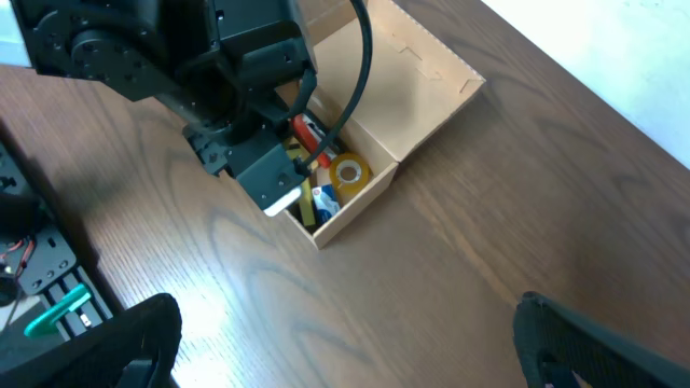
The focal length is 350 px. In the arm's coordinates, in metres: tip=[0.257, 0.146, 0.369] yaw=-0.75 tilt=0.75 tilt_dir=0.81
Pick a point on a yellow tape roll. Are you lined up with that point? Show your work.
Yellow tape roll: at (348, 171)
Going straight down, the gripper lands at: (340, 312)
Offset right in the picture ~ 0.010 m
Offset up in the picture ~ 0.190 m
Picture right, in the arm's axes = (cos(yaw), sin(yaw)) = (cos(-0.75), sin(-0.75)) = (0.732, -0.682)
Picture up, in the arm's axes = (-sin(yaw), cos(yaw)) = (0.682, 0.732)
Move = offset right * picture right + offset up * picture up = 0.010 * (0.732, -0.682) + 0.190 * (0.682, 0.732) = (0.137, 0.132) m
Target = tip + move = (0.257, 0.146) + (0.137, 0.132) = (0.394, 0.278) m
Distance to move = sqrt(0.137**2 + 0.132**2) = 0.190 m
Lined up (within 0.02 m)? 0.190 >= 0.02, so no
